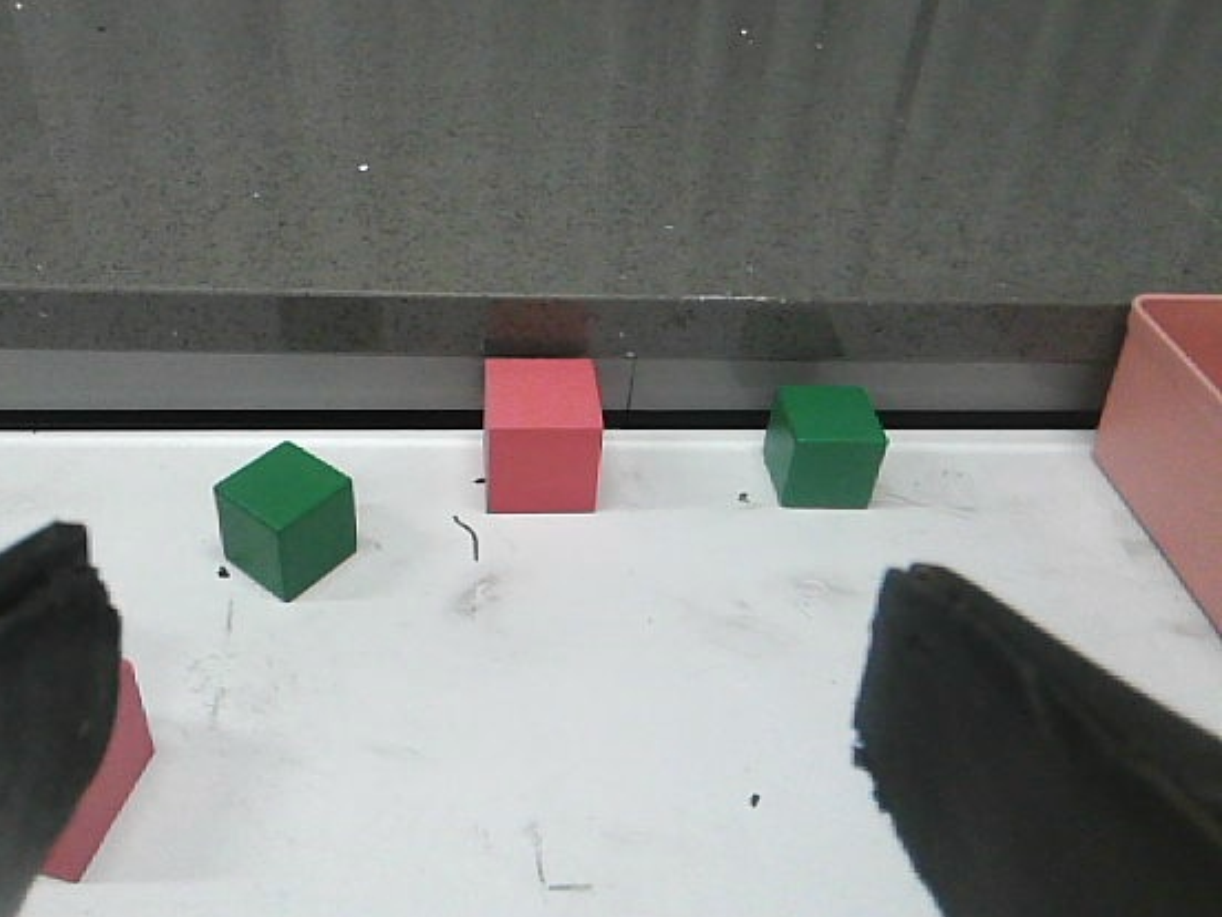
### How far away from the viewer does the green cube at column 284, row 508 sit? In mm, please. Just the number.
509

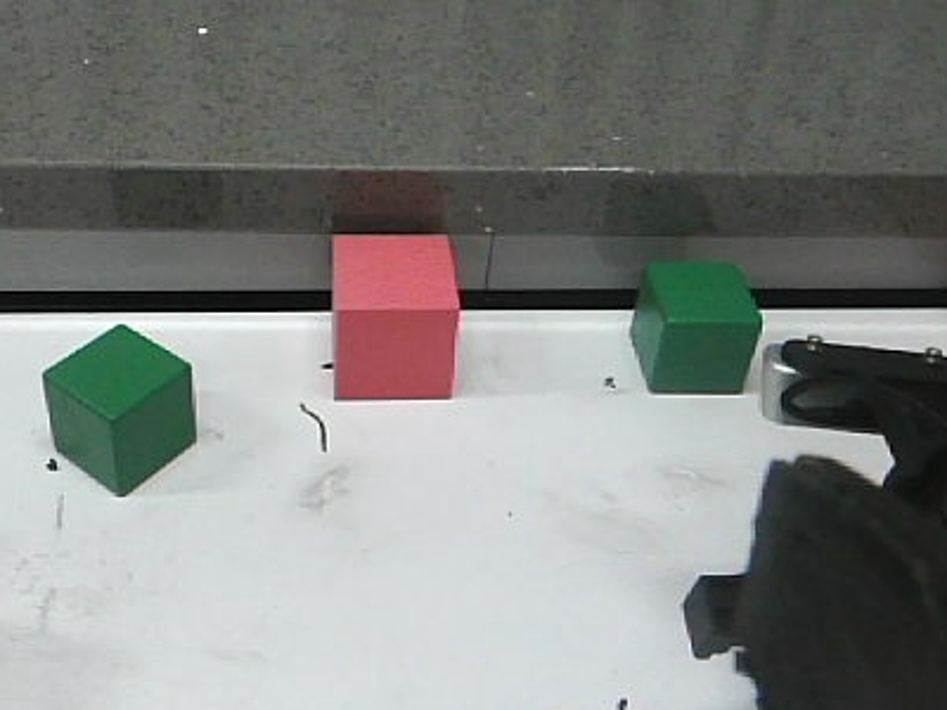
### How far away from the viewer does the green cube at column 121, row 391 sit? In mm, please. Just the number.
509

